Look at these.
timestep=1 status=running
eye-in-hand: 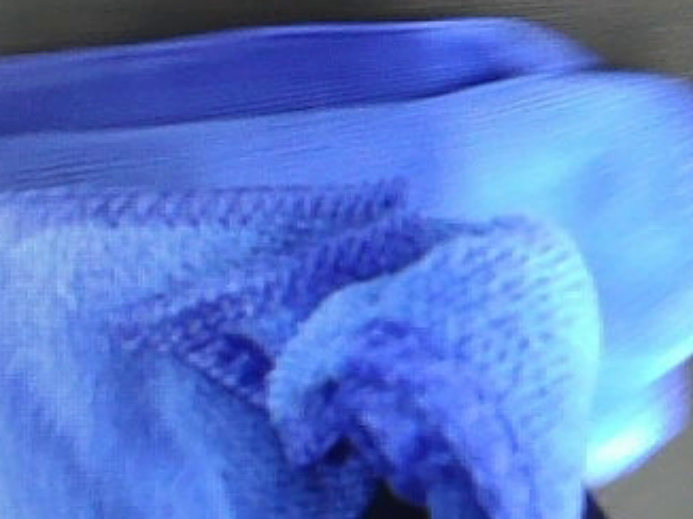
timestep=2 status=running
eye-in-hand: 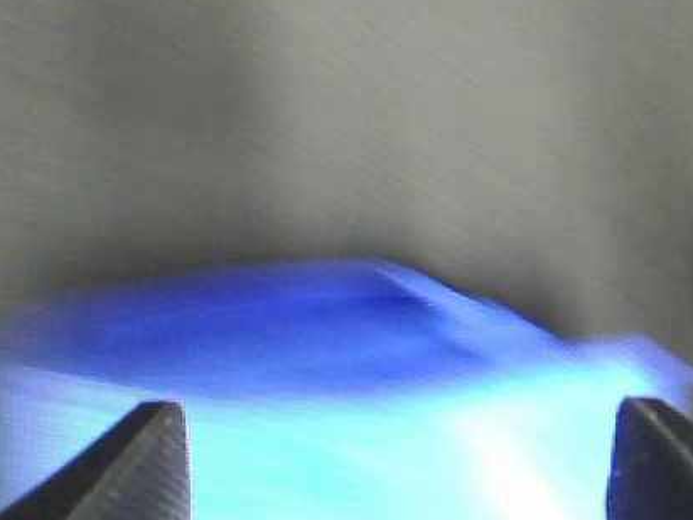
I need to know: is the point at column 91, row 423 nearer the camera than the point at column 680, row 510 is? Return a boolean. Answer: false
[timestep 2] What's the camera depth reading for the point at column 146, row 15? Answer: 24.1 centimetres
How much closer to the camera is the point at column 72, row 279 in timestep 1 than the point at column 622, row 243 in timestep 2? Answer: 13.0 centimetres
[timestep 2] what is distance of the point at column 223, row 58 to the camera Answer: 24.9 centimetres
